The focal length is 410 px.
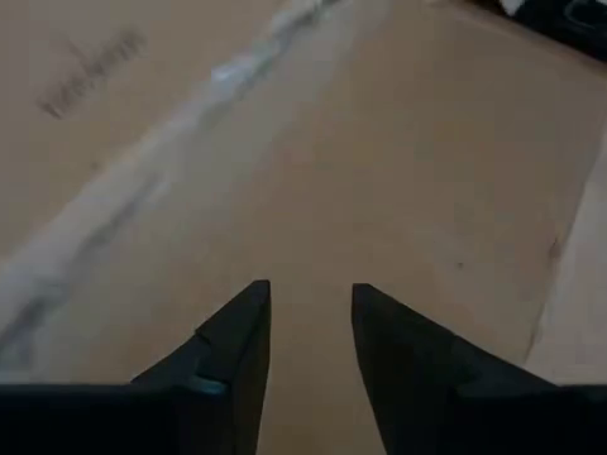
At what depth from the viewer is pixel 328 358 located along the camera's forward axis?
300 mm

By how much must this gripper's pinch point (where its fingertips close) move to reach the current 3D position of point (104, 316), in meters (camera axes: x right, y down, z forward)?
(-0.152, 0.047, 0.186)

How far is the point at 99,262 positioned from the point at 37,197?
3.51 inches

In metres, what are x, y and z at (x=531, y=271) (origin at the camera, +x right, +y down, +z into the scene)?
(0.200, 0.039, 0.373)

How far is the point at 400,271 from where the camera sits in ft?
1.148

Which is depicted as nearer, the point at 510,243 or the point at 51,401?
the point at 51,401

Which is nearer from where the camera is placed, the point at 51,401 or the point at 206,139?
the point at 51,401

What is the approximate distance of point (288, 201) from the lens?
1.201ft

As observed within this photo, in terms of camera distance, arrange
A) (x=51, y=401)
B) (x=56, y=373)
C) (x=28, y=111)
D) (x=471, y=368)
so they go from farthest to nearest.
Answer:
1. (x=28, y=111)
2. (x=56, y=373)
3. (x=471, y=368)
4. (x=51, y=401)

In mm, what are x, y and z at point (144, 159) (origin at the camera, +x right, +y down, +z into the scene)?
(-148, -63, 371)

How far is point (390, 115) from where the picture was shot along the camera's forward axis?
438 mm

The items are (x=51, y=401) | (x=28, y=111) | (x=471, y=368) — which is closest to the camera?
(x=51, y=401)

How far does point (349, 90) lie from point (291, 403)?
0.323 m

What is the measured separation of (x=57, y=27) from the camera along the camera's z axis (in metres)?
0.439

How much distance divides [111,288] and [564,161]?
1.493ft

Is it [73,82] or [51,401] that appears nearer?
[51,401]

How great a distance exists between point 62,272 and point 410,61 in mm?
423

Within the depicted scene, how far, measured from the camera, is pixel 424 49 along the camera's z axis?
49.4 centimetres

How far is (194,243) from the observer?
1.089ft

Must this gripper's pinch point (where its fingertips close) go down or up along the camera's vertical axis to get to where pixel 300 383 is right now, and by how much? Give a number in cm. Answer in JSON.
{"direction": "down", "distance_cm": 9.0}

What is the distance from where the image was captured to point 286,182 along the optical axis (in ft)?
1.234

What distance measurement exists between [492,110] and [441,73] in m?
0.070

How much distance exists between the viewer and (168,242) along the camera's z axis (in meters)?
0.331

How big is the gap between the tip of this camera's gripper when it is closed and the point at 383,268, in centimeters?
24.8

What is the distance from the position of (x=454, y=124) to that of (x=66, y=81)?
408 mm

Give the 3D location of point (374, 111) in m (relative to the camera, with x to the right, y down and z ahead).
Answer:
(0.074, -0.122, 0.438)

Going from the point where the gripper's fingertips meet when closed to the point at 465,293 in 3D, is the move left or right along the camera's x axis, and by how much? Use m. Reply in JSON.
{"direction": "right", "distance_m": 0.132}
